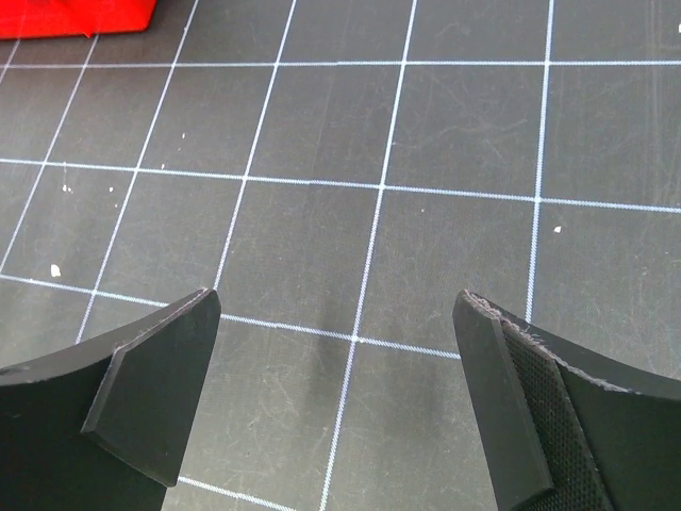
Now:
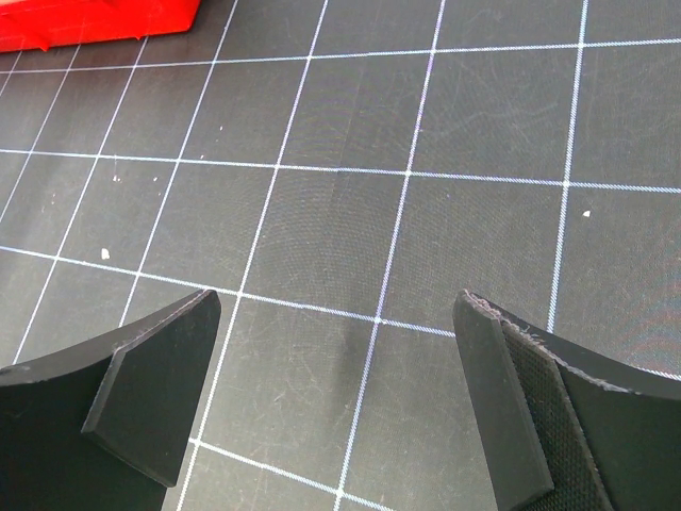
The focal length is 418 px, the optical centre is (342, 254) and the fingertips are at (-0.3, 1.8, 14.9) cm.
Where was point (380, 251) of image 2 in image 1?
[355, 267]
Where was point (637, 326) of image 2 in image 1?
[607, 339]
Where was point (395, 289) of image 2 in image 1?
[371, 306]
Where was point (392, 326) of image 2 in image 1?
[369, 344]
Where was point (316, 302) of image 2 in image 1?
[291, 321]
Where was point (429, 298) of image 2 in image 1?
[406, 315]
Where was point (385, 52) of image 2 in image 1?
[355, 62]
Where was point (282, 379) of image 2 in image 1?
[256, 403]
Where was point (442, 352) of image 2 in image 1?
[420, 370]
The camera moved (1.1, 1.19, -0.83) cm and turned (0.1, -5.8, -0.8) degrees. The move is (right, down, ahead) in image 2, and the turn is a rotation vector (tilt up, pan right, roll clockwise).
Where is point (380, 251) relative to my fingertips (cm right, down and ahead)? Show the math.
Same point in image 1: (355, 267)
Lens distortion: small
With the camera's turn undone = (355, 267) rotated by (-0.1, 5.8, 0.8) degrees = (397, 268)
Disparity in x = 397 − 380 = 17 px
Pixels from centre = 397 − 342 = 55 px
Depth = (focal length × move right − pixels from centre × move ahead) / disparity = (418 × 1.1 − 55 × (-0.83)) / 17 = (459.8 − (-45.65)) / 17 = 505.45 / 17 = 29.7 cm
Right of the camera = (x − centre x) × depth / focal length = (380 − 342) × 29.7 / 418 = 2.7 cm
Down from the camera = (y − centre y) × depth / focal length = (251 − 254) × 29.7 / 418 = -0.2 cm
From the fingertips = (right, down, depth) − fingertips = (2.7, -0.2, 29.7) − (-0.3, 1.8, 14.9) = (3.0, -2.0, 14.8) cm
If I closed now, would that point be between the fingertips? no
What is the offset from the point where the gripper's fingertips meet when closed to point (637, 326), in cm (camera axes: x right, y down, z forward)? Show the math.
Same point in image 1: (607, 339)
Lens distortion: small
With the camera's turn undone = (607, 339) rotated by (-0.1, 5.8, 0.8) degrees = (669, 350)
Disparity in x = 669 − 637 = 32 px
Pixels from centre = 669 − 342 = 327 px
Depth = (focal length × move right − pixels from centre × move ahead) / disparity = (418 × 1.1 − 327 × (-0.83)) / 32 = (459.8 − (-271.41)) / 32 = 731.21 / 32 = 22.9 cm
Right of the camera ≈ 16.5 cm
Down from the camera ≈ 3.9 cm
From the fingertips = (right, down, depth) − fingertips = (16.5, 3.9, 22.9) − (-0.3, 1.8, 14.9) = (16.8, 2.1, 8.0) cm
If I closed now, would that point be between the fingertips? no
